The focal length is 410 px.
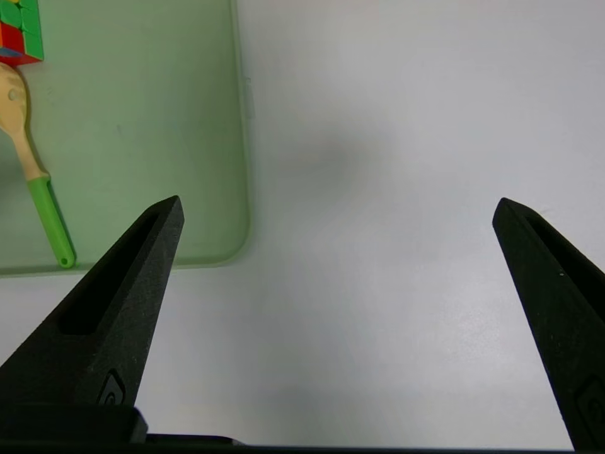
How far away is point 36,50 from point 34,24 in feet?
0.069

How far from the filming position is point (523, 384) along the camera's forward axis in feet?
0.952

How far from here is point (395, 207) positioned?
0.297m

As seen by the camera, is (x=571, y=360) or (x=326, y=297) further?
(x=326, y=297)

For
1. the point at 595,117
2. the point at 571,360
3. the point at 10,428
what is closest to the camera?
the point at 10,428

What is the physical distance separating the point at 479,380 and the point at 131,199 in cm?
30.1

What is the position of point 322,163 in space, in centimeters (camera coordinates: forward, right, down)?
(30.4, 1.5, -4.7)

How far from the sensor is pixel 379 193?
298 millimetres

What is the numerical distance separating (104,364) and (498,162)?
11.05 inches

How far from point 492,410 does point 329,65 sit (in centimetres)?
27.8

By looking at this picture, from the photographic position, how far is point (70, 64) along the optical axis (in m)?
0.331

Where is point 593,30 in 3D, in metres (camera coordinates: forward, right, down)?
(0.268, 0.192, -0.129)

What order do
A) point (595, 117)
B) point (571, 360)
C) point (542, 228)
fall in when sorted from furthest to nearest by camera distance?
point (595, 117)
point (542, 228)
point (571, 360)

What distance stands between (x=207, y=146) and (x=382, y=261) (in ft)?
0.524

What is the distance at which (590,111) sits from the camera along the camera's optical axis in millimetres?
271

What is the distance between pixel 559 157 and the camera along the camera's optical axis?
0.276 meters

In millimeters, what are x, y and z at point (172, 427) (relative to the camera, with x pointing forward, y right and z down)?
(341, -110, 169)

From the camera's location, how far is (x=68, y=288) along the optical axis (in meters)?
0.348

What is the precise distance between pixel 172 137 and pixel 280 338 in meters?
0.179

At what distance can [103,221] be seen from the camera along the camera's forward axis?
0.336 m

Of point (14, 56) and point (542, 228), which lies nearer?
point (542, 228)

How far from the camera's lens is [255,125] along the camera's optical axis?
1.018 feet

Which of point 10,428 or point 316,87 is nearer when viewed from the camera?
point 10,428
